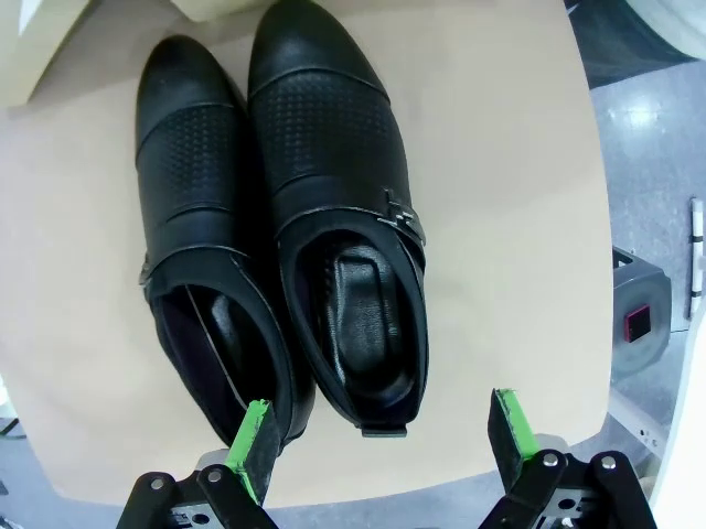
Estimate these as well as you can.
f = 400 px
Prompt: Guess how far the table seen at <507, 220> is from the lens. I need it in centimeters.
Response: 25.2 cm

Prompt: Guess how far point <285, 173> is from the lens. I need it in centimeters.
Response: 20.2 cm

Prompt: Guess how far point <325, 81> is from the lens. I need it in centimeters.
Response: 20.6 cm

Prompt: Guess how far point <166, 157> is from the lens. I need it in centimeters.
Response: 21.1 cm

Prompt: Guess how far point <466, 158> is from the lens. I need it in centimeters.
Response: 24.6 cm

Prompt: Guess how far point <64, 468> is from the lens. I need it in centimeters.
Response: 33.7 cm

